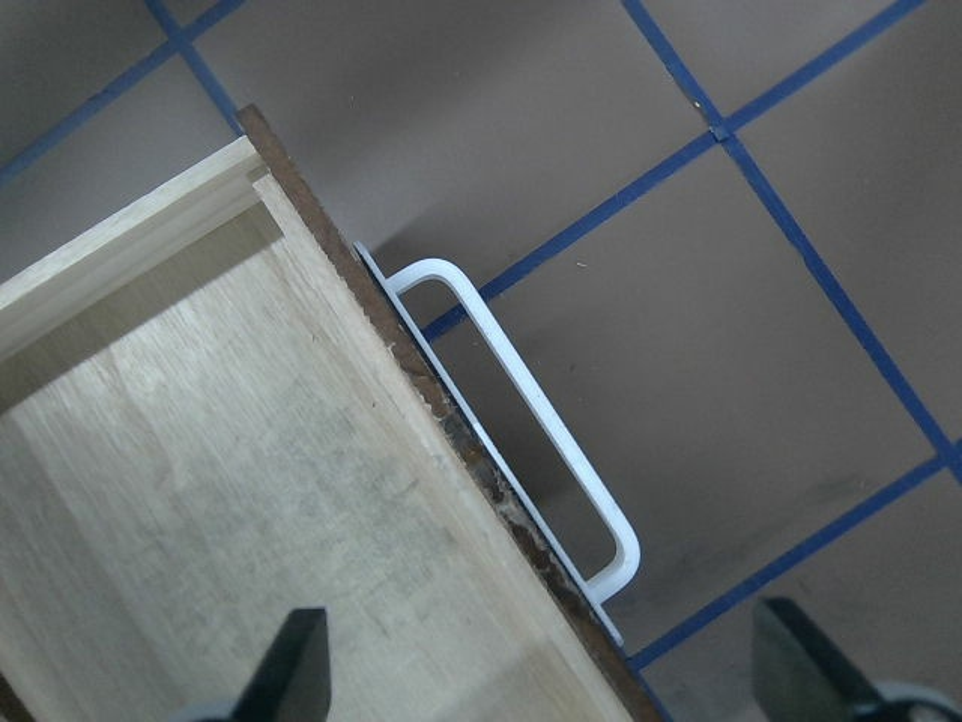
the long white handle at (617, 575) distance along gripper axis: 13.9 centimeters.
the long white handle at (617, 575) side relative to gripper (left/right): Right.
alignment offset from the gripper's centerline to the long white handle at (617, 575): 4.5 centimeters right, 4.7 centimeters down.
